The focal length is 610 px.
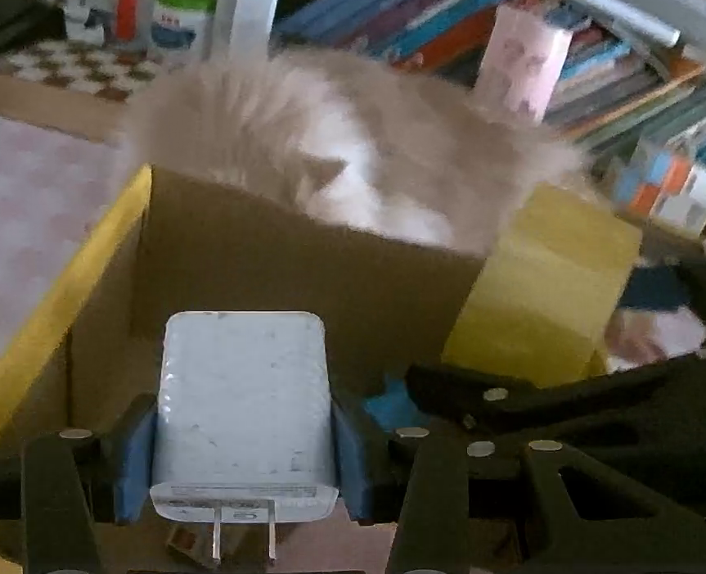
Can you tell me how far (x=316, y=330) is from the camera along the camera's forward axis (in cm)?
14.9

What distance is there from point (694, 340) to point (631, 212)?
0.189 meters

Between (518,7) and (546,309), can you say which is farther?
(518,7)

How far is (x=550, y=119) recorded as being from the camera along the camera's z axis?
712 mm

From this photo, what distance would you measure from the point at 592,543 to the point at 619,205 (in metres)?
0.696

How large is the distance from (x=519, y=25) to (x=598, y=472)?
0.592 m

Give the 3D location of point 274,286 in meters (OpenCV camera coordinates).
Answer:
(-0.042, 0.000, 0.323)

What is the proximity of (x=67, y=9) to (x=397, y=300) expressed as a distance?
26.85 inches

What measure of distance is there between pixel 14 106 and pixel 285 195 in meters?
0.346

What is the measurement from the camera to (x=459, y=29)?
65.8cm

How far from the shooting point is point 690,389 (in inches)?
5.34

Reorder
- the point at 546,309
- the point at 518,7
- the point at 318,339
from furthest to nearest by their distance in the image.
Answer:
1. the point at 518,7
2. the point at 546,309
3. the point at 318,339

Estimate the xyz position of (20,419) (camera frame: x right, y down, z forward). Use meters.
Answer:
(-0.111, 0.047, 0.182)

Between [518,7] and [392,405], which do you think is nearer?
[392,405]

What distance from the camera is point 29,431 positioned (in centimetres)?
19.5

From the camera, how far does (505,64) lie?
1.973 feet

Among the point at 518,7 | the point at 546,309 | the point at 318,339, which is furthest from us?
the point at 518,7

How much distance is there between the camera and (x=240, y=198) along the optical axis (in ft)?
0.975

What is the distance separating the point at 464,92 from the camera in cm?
53.9

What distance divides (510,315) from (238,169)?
232mm

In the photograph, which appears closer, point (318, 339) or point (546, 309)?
point (318, 339)

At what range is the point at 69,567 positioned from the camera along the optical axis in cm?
6.0

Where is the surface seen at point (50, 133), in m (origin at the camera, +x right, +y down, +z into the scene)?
(-0.284, -0.146, 0.515)
